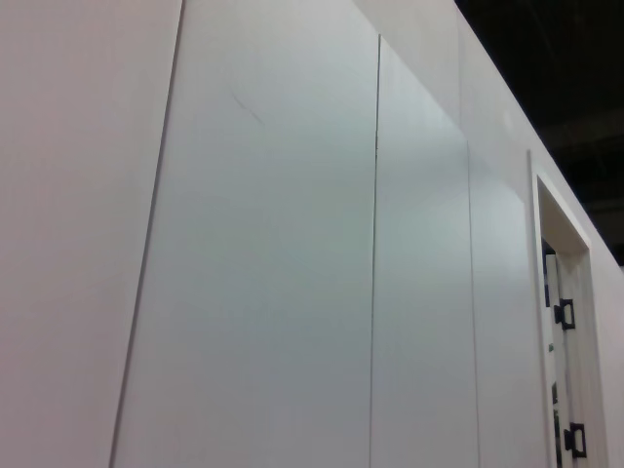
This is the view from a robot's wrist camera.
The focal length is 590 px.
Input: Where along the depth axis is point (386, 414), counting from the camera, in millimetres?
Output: approx. 789mm
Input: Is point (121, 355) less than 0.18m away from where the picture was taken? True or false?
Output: false
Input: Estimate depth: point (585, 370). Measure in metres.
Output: approx. 2.131m
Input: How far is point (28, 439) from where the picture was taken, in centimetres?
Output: approx. 38.5cm
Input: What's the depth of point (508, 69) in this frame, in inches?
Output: approx. 162.7in
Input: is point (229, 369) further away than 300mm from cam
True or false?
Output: true
